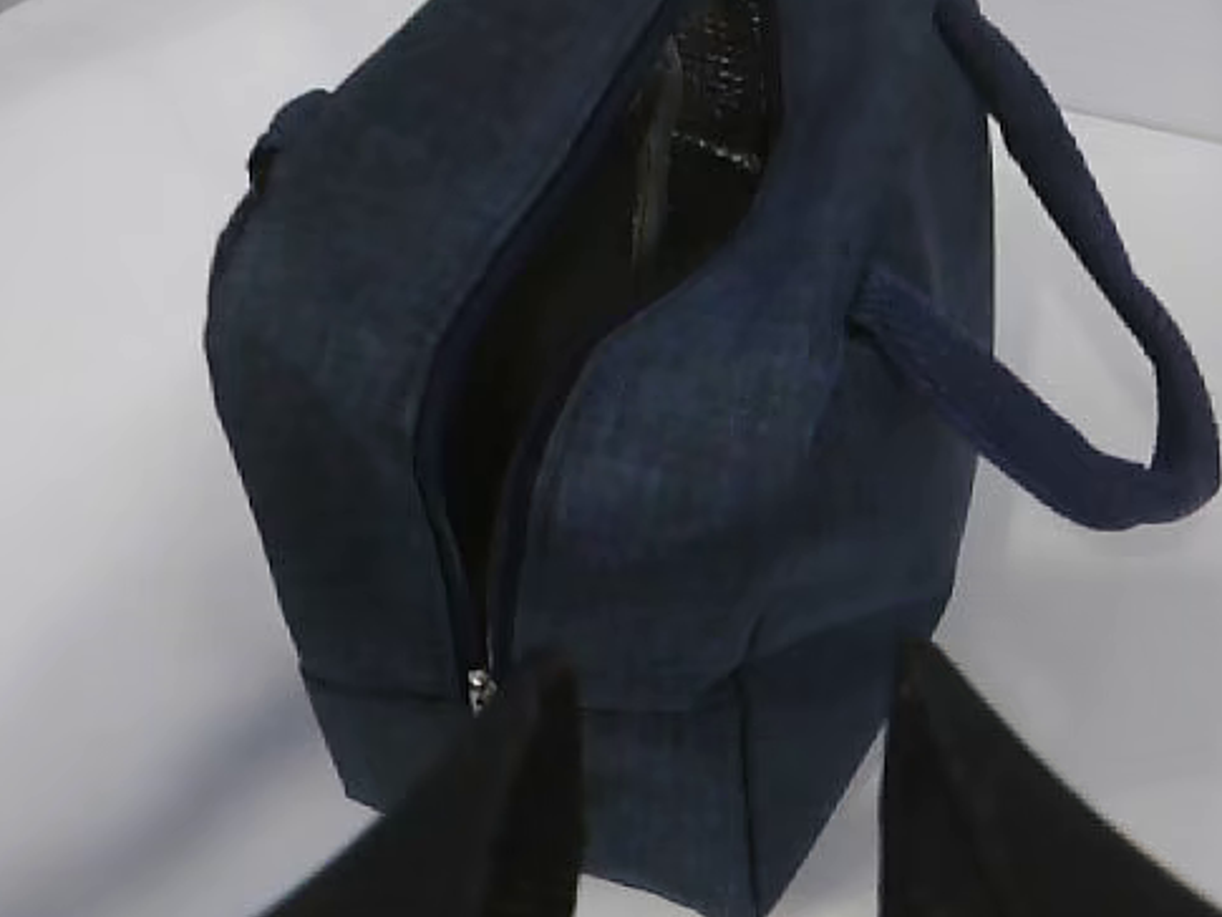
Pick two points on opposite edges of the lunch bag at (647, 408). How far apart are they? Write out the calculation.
Actual size ≈ 22.5 cm
Endpoints: (308, 692), (1039, 82)
Size in pixels = √((1039 - 308)² + (692 - 82)²) = 952 px
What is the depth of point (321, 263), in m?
0.23
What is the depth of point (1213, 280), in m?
0.49
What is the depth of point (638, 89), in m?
0.27
